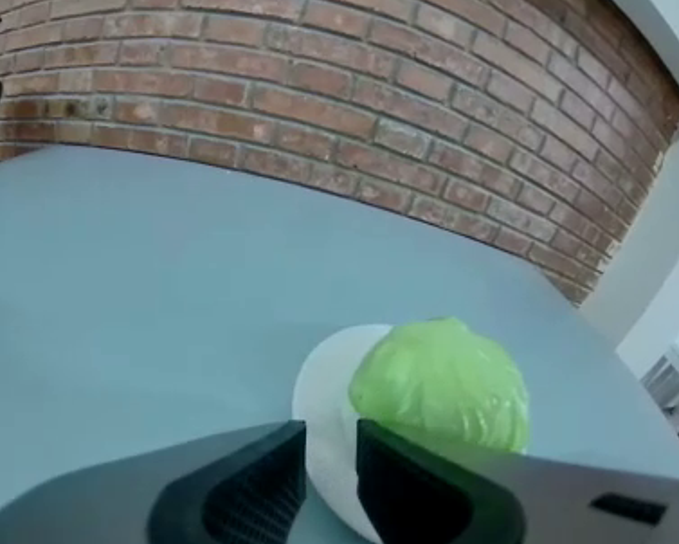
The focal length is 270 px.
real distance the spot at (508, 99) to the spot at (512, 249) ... 13.5 inches.
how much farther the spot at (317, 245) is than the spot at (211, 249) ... 2.8 inches.
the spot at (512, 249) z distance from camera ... 24.2 inches.
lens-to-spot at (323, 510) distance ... 4.1 inches.
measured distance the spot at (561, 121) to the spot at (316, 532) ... 30.1 inches.
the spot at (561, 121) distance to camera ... 18.3 inches.
